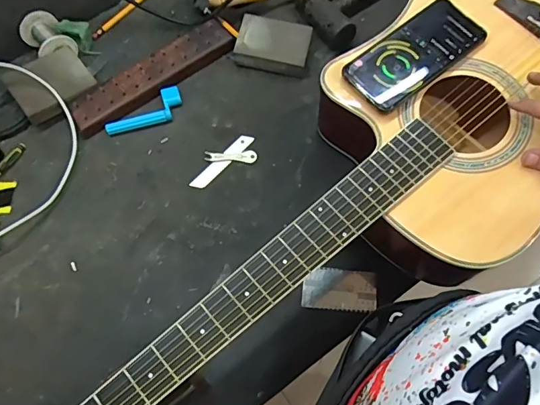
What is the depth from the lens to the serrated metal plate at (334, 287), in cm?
54.6
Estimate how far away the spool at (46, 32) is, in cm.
62.9
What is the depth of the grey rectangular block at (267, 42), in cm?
63.7
